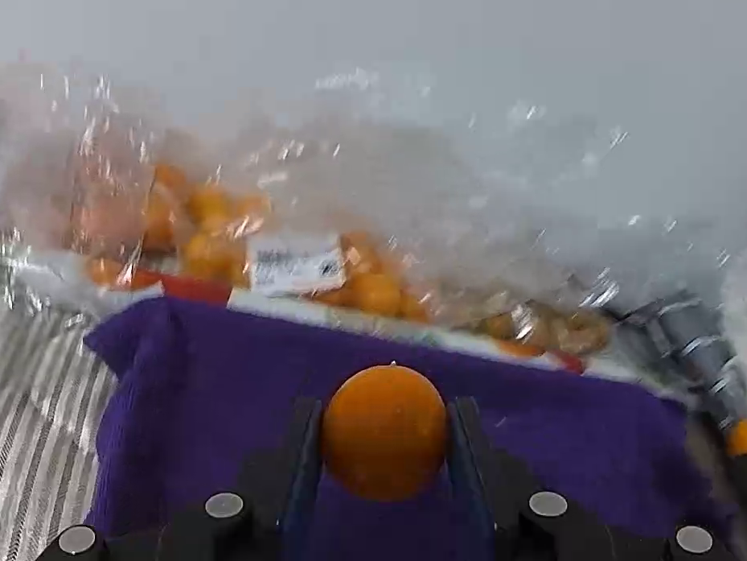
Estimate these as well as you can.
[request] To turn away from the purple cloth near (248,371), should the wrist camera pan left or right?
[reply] right
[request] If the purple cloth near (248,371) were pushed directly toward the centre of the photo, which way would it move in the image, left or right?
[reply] right
